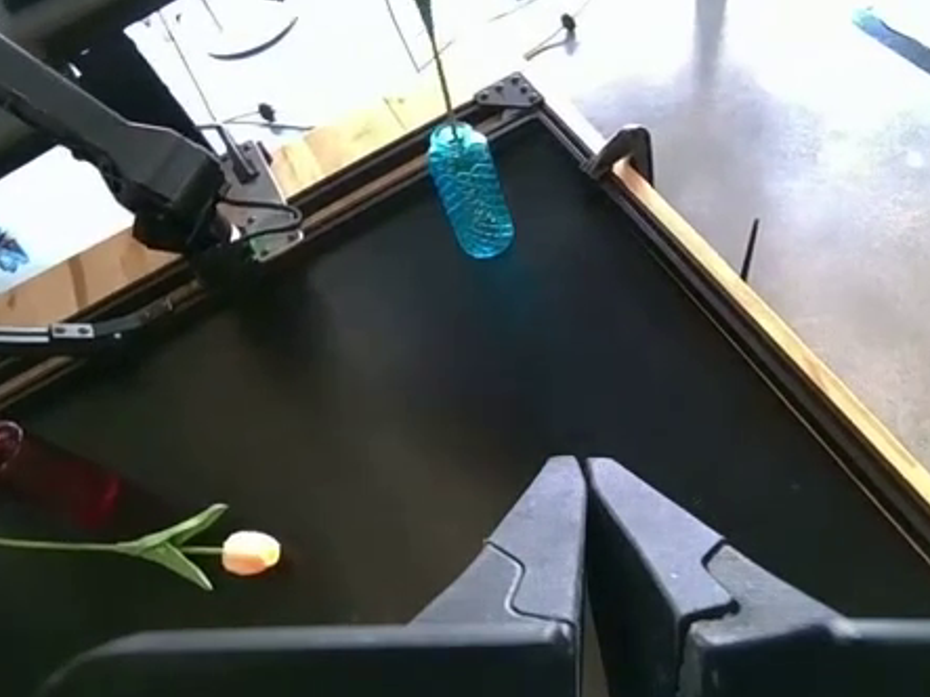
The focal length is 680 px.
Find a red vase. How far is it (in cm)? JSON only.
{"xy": [19, 465], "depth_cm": 52.5}
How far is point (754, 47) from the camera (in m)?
2.055
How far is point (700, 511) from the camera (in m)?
0.522
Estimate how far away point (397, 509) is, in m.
0.565
